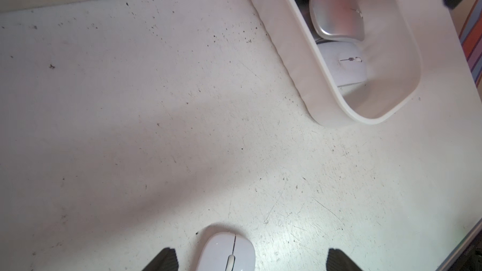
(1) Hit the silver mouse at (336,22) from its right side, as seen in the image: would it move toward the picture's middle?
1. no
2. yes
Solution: 2.
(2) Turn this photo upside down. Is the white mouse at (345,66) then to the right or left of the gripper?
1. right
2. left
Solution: 2.
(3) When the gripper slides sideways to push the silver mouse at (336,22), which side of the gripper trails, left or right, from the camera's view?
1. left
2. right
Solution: 1.
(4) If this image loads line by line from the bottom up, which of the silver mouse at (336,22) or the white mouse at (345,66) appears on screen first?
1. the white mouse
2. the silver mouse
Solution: 1.
